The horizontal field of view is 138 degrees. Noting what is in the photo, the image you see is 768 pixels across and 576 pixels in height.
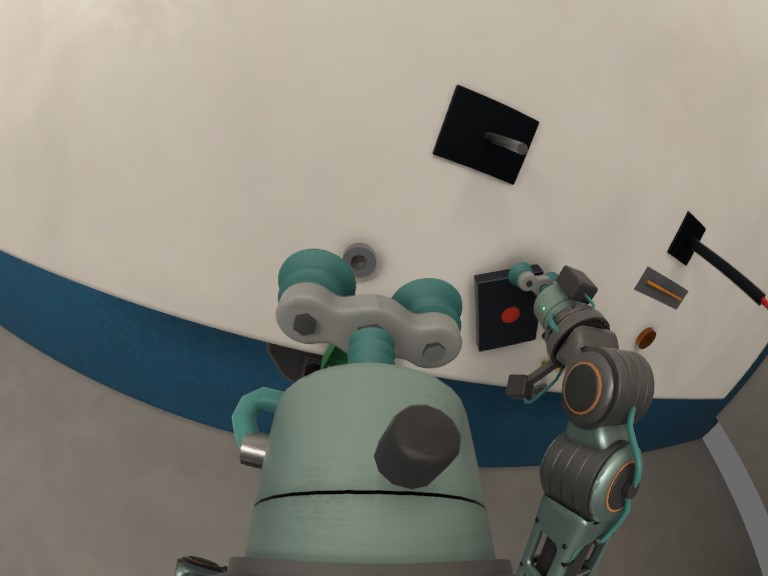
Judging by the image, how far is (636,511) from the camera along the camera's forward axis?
6.400ft

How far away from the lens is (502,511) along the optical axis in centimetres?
191.5

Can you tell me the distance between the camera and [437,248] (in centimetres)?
37.0

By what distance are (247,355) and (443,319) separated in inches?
61.99

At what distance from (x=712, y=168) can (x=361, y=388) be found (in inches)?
24.17

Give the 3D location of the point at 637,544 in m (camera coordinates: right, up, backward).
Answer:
(2.416, -2.445, -1.616)

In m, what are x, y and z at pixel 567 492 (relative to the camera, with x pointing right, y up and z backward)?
(0.148, -0.165, -0.190)

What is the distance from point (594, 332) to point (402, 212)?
23.4 centimetres

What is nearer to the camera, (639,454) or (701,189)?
(639,454)

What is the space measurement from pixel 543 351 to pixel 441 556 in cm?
50.8

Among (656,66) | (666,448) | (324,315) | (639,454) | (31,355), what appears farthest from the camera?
(666,448)

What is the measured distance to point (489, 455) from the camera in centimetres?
212.6

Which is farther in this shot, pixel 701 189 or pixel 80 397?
pixel 80 397

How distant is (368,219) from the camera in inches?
13.73

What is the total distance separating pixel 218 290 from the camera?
395mm

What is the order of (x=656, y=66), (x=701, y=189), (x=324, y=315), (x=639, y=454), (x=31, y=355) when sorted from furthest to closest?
(x=31, y=355) → (x=701, y=189) → (x=656, y=66) → (x=639, y=454) → (x=324, y=315)

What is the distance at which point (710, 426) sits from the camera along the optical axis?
112.61 inches

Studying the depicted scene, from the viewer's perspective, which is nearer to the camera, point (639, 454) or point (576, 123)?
point (639, 454)

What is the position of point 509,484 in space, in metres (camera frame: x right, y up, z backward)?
(1.034, -1.620, -2.141)

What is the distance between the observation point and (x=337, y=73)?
0.262 metres

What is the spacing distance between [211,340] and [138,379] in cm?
88.2

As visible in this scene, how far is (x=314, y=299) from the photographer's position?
104 millimetres

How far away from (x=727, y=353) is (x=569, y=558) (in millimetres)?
981
